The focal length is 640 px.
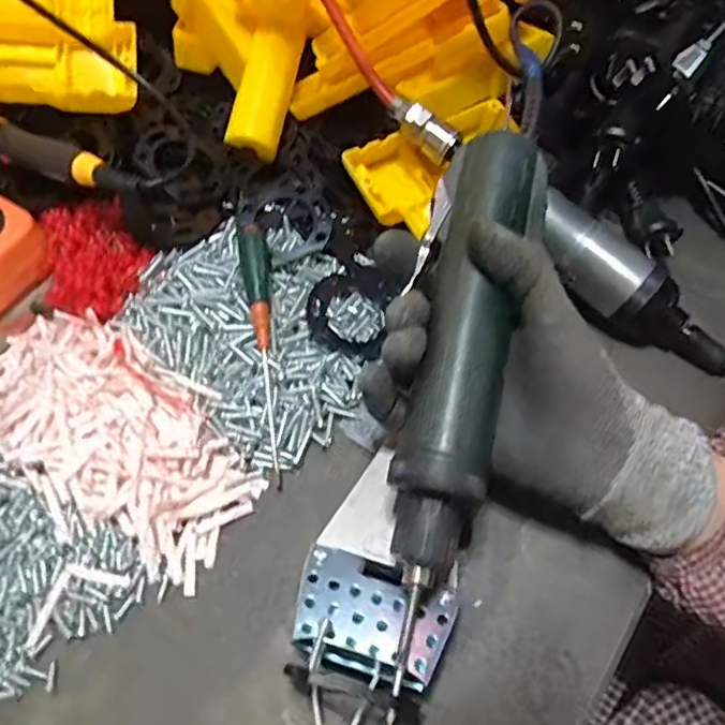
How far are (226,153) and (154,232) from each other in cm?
7.6

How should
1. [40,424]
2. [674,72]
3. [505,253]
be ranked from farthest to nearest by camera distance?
[674,72], [40,424], [505,253]

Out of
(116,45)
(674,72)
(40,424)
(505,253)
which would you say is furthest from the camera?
(116,45)

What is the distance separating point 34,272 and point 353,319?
0.183m

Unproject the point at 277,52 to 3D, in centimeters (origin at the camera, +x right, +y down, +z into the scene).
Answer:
(-5.4, -19.8, 40.8)

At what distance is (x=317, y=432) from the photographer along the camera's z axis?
355 mm

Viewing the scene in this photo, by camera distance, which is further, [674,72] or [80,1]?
[80,1]

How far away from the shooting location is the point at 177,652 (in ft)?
0.988

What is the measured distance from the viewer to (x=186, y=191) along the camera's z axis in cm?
39.4

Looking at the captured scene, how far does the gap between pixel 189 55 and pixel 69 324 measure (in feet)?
0.670

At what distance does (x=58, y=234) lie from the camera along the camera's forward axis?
367mm

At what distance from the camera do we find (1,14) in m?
0.395

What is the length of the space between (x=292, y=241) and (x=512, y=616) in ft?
0.802

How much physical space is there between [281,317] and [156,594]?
162 mm

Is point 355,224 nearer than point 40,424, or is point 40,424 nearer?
point 40,424

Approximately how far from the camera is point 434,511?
27.0 centimetres

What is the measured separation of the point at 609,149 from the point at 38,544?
1.286 ft

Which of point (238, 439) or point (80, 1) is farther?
point (80, 1)

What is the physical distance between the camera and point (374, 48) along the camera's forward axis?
424 millimetres

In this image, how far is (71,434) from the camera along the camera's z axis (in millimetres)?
326

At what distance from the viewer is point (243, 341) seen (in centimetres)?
36.1

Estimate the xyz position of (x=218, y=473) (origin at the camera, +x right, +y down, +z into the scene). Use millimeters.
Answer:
(-76, 59, 339)

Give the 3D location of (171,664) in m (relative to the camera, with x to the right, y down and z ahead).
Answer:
(-0.090, 0.141, 0.299)
